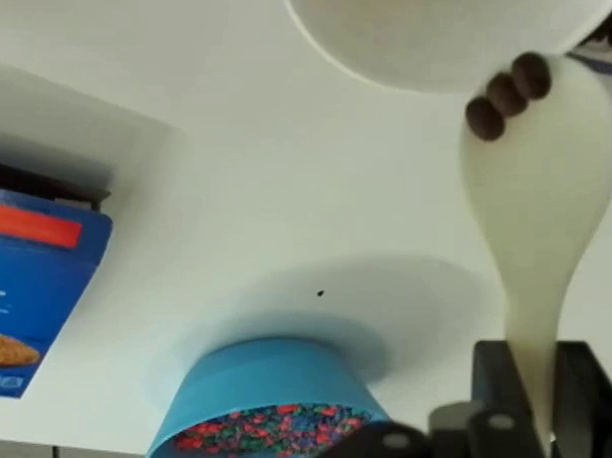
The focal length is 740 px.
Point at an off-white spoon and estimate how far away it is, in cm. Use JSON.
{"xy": [538, 176], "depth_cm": 17.2}
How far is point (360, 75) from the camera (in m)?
0.188
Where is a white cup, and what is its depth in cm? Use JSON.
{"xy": [422, 17], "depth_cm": 20.5}
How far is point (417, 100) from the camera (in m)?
0.352
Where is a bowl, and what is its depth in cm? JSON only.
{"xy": [261, 374], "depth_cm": 47.1}
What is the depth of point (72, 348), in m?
0.476
